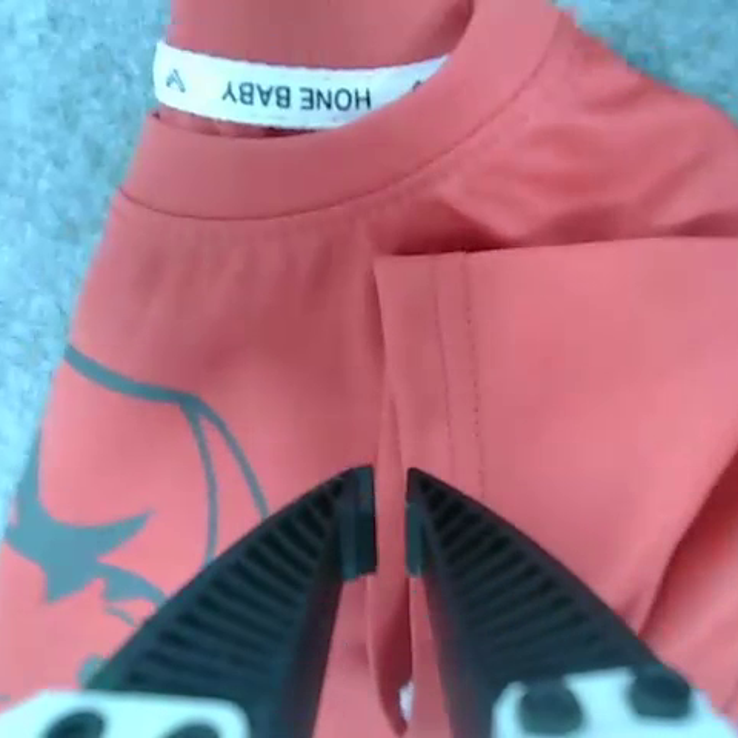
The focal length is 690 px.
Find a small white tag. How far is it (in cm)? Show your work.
Pixel: (299, 99)
Edge pixels: (155, 81), (405, 95)
Apparent size = √((405 − 155)² + (95 − 81)²) = 250 px
Actual size ≈ 4.7 cm
Depth = focal length × actual size / apparent size = 690 × 4.7 / 250 = 13.0 cm
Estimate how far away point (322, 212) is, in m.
0.14
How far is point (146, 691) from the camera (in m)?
0.08
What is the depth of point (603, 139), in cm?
12.4
